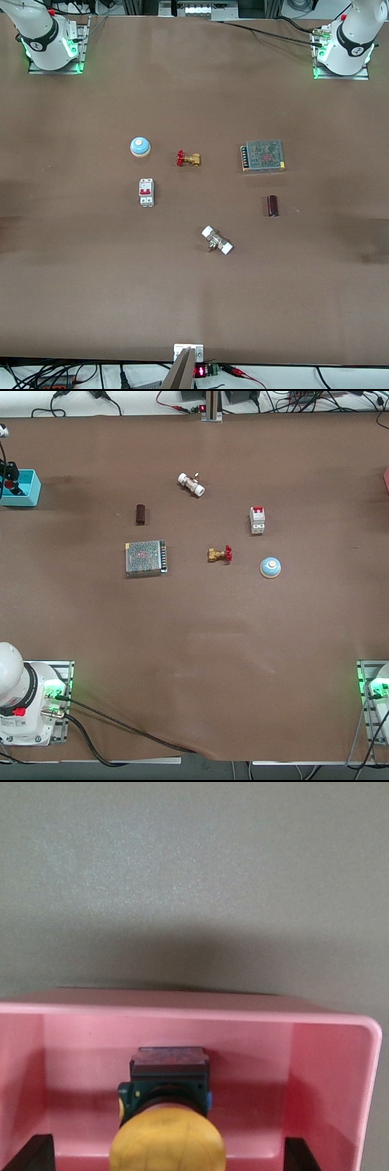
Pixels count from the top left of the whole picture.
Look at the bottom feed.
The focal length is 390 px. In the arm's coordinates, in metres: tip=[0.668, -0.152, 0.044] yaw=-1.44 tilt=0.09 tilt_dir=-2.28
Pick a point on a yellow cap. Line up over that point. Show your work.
Yellow cap: at (167, 1168)
Spot straight below the gripper: (172, 1146)
Gap right in the picture ≈ -0.002 m
Gap up in the picture ≈ 0.014 m (measured parallel to the ground, though from here the point appears below the landing spot)
Picture right, in the arm's axes = (cos(yaw), sin(yaw)) = (cos(-1.44), sin(-1.44)) = (0.130, -0.991)
Picture up, in the arm's axes = (-sin(yaw), cos(yaw)) = (0.991, 0.130)
Move = gap right × picture right + gap up × picture up = -0.002 × (0.130, -0.991) + 0.014 × (0.991, 0.130) = (0.014, 0.004) m
New position = tip + move = (0.668, -0.152) + (0.014, 0.004) = (0.682, -0.148) m
Length of the move = √(0.014² + 0.004²) = 0.015 m
Lined up before the move (within 0.02 m)? 0.015 < 0.02, so yes
